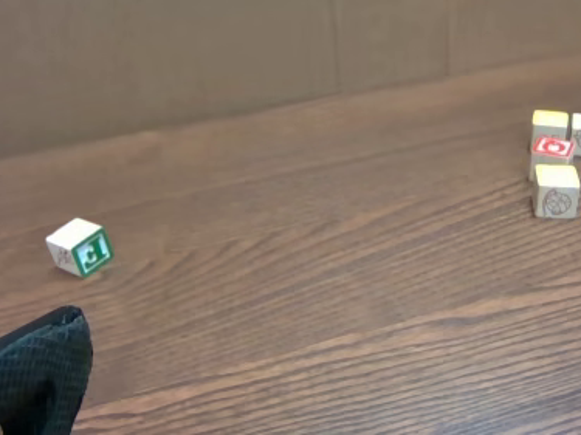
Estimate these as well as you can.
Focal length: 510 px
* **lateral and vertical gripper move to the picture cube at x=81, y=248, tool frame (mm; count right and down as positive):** [-191, 146]
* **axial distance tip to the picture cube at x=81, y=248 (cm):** 22.4
